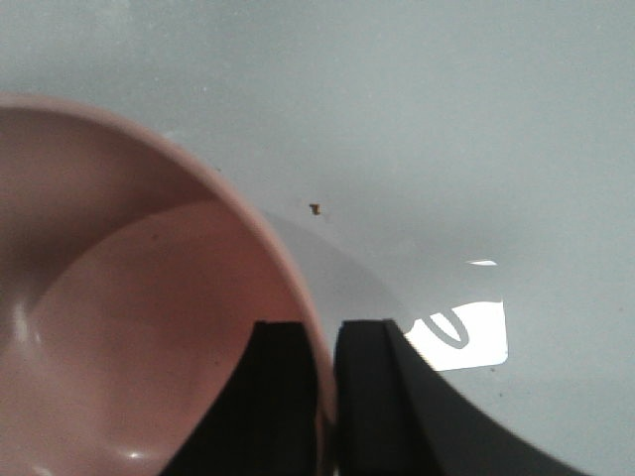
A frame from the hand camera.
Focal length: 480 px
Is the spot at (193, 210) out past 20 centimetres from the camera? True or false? false
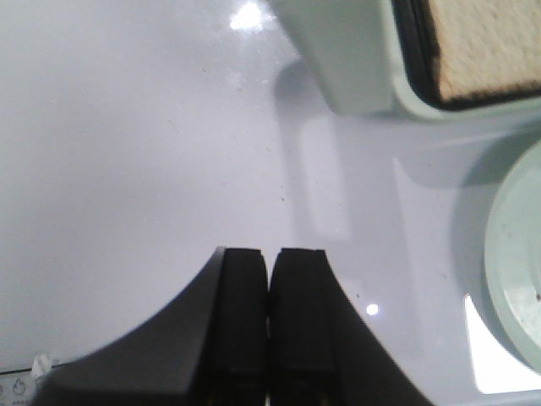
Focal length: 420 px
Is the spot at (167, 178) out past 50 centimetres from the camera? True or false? false
